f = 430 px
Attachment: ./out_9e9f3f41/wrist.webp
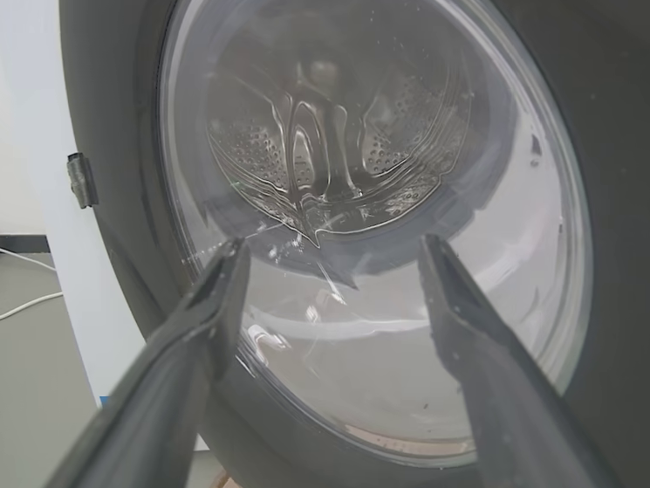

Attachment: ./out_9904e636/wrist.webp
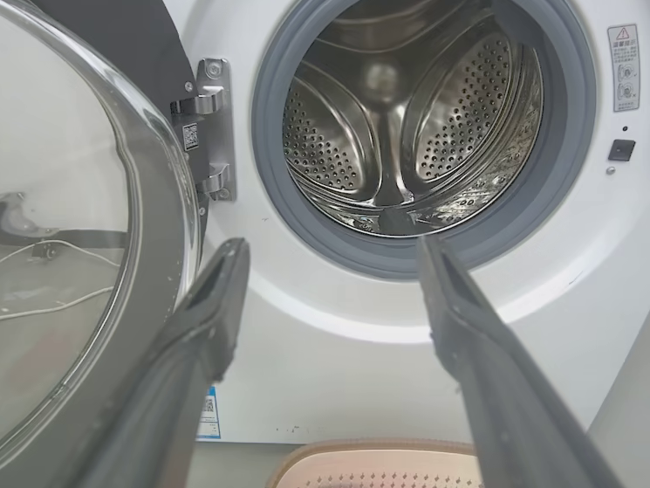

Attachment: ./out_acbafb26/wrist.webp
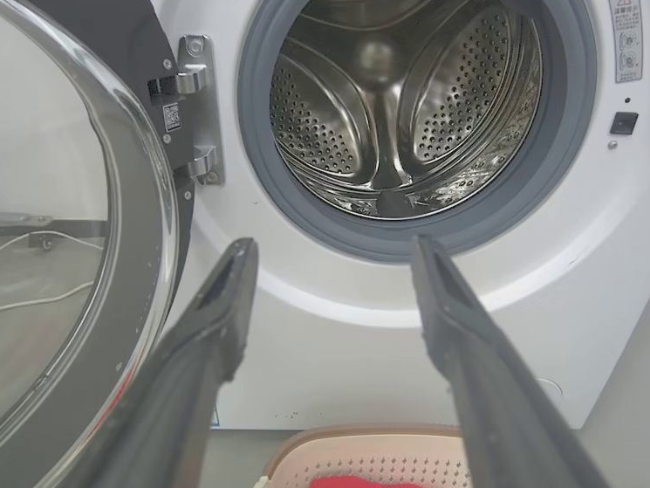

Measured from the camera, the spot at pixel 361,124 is 31.0 inches away.
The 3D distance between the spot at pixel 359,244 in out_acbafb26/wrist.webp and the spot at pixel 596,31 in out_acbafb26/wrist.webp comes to 12.0 inches.
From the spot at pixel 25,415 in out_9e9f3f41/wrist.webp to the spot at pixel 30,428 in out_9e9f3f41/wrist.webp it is 1.2 inches.
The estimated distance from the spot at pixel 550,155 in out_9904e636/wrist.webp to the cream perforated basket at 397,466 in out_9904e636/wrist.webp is 15.6 inches.
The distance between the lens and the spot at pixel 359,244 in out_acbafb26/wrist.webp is 19.0 inches.
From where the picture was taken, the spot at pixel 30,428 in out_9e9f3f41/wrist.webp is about 26.9 inches away.
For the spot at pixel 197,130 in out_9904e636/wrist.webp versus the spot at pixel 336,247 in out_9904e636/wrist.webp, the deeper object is the spot at pixel 336,247 in out_9904e636/wrist.webp.
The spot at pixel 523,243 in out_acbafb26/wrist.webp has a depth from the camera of 18.7 inches.
